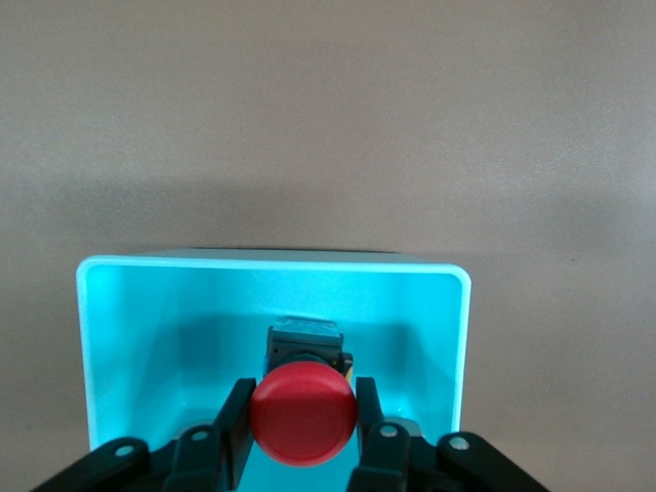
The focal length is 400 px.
Any red button in view? Answer yes or no.
yes
Locate the cyan-blue box and estimate the distance from the camera (inches).
(123, 309), 7 inches
What's the camera's distance to the spot at pixel (236, 401), in inches? Round it. Number only.
6
How much is the distance from the spot at pixel (127, 216) to the spot at pixel (384, 257), in inches? Round it. Number only.
5
